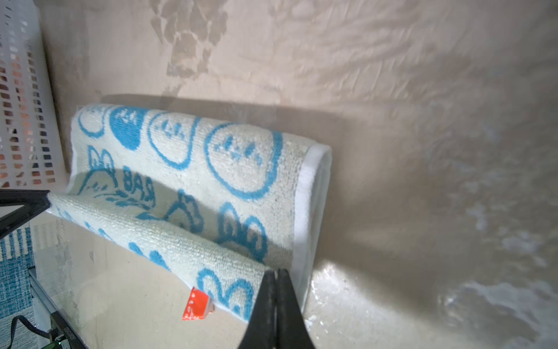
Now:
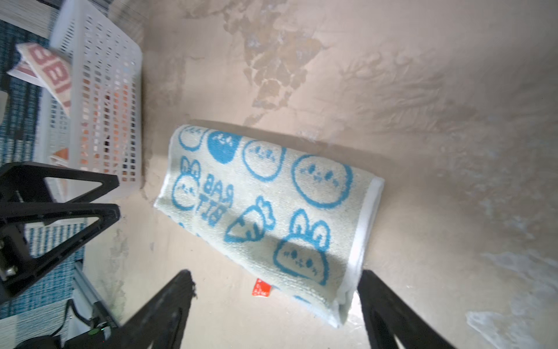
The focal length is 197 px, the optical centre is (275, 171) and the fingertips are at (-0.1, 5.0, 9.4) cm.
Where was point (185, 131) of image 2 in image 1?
[86, 112]
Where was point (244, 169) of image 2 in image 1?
[155, 155]
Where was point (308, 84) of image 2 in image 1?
[230, 35]
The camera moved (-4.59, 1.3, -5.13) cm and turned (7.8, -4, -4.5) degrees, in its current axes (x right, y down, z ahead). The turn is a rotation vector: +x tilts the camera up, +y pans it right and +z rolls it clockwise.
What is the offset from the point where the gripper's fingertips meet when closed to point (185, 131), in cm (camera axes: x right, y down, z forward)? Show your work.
In image 1: (86, 112)
Lens distortion: small
Corrected for the turn = (86, 112) rotated by (-7.8, 4, 4.5) degrees = (120, 130)
Parallax in x = 120 - 185 = -65 px
Pixels from centre = 120 - 275 = -155 px
Depth = (focal length · move right - pixels from centre · move ahead) / parallax = (197 · (-4.59) - (-155) · (-5.13)) / (-65) = (-904.23 - 795.15) / (-65) = -1699.38 / (-65) = 26.1 cm
Right of the camera ≈ -12.0 cm
Down from the camera ≈ -5.0 cm
From the fingertips = (right, down, depth) - fingertips = (-12.0, -5.0, 26.1) - (-0.1, 5.0, 9.4) = (-11.9, -10.0, 16.7) cm
Would the fingertips close on that exact spot? no
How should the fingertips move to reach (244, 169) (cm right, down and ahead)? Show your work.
In image 1: (155, 155)
Lens distortion: small
Corrected for the turn = (155, 155) rotated by (-7.8, 4, 4.5) degrees = (174, 174)
Parallax in x = 174 - 244 = -70 px
Pixels from centre = 174 - 275 = -101 px
Depth = (focal length · move right - pixels from centre · move ahead) / parallax = (197 · (-4.59) - (-101) · (-5.13)) / (-70) = (-904.23 - 518.13) / (-70) = -1422.36 / (-70) = 20.3 cm
Right of the camera = (x - centre x) · depth / focal length = (244 - 275) · 20.3 / 197 = -3.2 cm
Down from the camera = (y - centre y) · depth / focal length = (169 - 171) · 20.3 / 197 = -0.2 cm
From the fingertips = (right, down, depth) - fingertips = (-3.2, -0.2, 20.3) - (-0.1, 5.0, 9.4) = (-3.1, -5.2, 10.9) cm
Would the fingertips close on that exact spot? no
